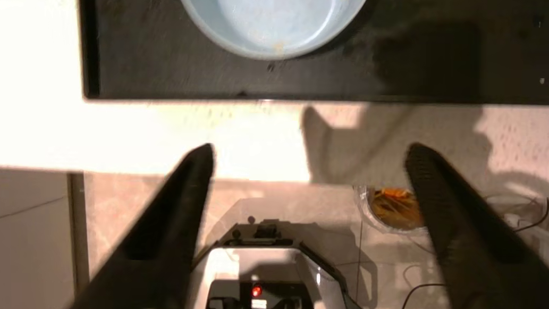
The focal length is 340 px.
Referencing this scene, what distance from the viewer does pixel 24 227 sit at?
3.150 feet

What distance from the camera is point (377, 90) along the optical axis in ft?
0.86

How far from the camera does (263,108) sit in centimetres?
27.9

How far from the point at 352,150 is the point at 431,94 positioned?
7.2cm

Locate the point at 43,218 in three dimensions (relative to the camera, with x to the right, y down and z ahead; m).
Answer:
(-0.682, 0.191, 1.024)

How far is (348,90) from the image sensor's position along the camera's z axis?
0.868ft

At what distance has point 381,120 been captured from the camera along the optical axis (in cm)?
26.5

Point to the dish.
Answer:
[275,13]

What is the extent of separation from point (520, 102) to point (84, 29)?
1.102 ft

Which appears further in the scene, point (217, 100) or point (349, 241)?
point (349, 241)

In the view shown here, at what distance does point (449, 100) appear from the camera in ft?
0.82

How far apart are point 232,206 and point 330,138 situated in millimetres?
944

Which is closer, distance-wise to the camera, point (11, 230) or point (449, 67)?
point (449, 67)

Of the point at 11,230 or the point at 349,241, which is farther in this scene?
the point at 349,241

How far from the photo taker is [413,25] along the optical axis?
0.25 metres

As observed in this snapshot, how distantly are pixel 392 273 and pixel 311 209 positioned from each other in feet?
1.11

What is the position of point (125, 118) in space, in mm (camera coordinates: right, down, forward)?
(-127, -31, 299)

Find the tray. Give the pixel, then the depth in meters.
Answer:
[421, 56], 0.254 meters

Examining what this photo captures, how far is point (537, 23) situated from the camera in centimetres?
23.8

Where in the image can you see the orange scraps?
(398, 202)
